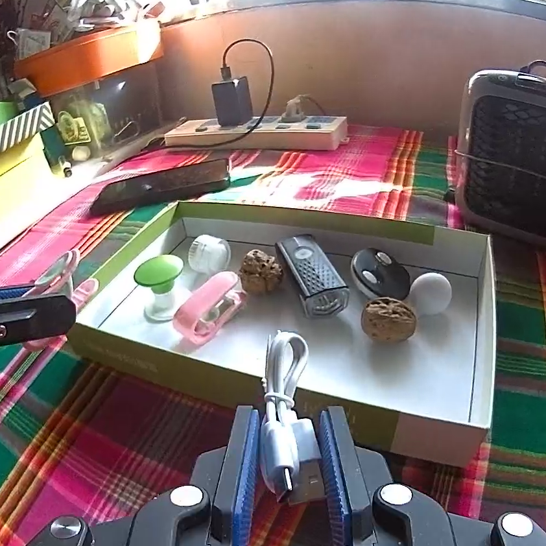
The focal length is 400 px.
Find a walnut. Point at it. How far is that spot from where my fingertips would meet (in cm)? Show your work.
Where the fingertips would meet: at (288, 428), depth ≈ 12.9 cm
Walnut: at (390, 320), depth ≈ 20.6 cm
Ahead = object depth − fingertip depth = 20.6 − 12.9 = 7.7 cm
Right of the fingertips ≈ 5.5 cm
Down from the fingertips ≈ -3.5 cm
Total distance = √(ahead² + right² + down²) = √(7.7² + 5.5² + (-3.5)²) = 10.1 cm
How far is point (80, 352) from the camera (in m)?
0.234
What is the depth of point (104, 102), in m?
0.548
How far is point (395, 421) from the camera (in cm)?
15.3
